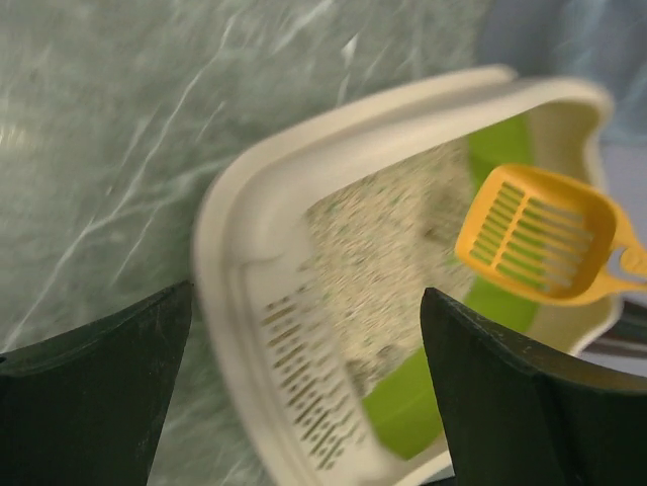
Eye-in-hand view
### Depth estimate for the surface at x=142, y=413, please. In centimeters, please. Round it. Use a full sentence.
The distance between the lens and the surface at x=142, y=413 is 11 cm.

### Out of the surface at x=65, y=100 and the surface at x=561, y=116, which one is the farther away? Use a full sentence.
Of the surface at x=65, y=100 and the surface at x=561, y=116, the more remote from the camera is the surface at x=561, y=116.

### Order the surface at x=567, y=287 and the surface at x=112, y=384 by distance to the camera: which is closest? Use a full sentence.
Out of the surface at x=567, y=287 and the surface at x=112, y=384, closest to the camera is the surface at x=112, y=384.

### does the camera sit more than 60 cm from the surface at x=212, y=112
nope

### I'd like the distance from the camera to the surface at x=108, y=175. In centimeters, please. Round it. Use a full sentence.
Relative to the camera, the surface at x=108, y=175 sits at a depth of 24 cm.

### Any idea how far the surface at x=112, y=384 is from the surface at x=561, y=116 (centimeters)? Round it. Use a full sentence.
The surface at x=112, y=384 and the surface at x=561, y=116 sit about 38 cm from each other.

